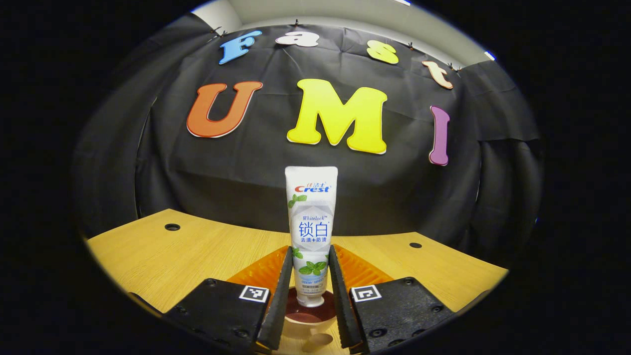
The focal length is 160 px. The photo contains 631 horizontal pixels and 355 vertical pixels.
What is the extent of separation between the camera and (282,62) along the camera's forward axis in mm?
508

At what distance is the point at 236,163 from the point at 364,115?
1.550 feet

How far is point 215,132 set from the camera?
0.457m

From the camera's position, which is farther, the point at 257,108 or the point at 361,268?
the point at 257,108

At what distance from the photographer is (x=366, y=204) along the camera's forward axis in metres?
0.518

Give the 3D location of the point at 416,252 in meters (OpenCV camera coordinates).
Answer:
(0.313, 0.260, 0.369)

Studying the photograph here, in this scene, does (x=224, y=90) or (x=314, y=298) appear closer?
(x=314, y=298)

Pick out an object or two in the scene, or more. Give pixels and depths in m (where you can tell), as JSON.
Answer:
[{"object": "cup", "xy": [305, 317]}, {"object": "toothpaste", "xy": [312, 233], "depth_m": 0.114}]

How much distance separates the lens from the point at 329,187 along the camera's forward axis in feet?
0.371

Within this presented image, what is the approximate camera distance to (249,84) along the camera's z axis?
48.8cm

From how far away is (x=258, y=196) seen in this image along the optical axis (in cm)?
47.3

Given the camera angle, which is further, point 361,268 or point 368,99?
point 368,99

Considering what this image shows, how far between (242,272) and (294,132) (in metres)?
0.475

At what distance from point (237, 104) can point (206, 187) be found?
1.159 ft

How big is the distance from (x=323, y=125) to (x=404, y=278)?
0.508m

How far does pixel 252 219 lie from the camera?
0.473 meters

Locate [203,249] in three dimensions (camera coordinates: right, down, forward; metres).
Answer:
(-0.260, 0.187, 0.266)

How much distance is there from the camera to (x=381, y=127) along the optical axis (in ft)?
1.678
